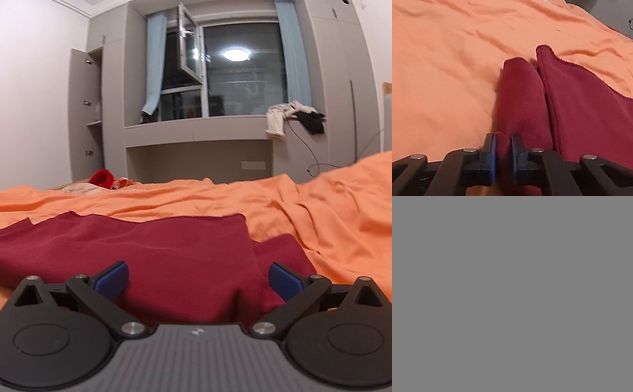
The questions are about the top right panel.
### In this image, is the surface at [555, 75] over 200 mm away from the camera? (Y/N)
Y.

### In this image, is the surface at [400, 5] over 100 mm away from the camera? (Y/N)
Y.

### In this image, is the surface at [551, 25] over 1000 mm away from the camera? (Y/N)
N.

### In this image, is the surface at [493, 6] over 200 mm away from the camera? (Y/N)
Y.

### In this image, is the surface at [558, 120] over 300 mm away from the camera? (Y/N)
N.

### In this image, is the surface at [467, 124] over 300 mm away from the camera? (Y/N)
N.

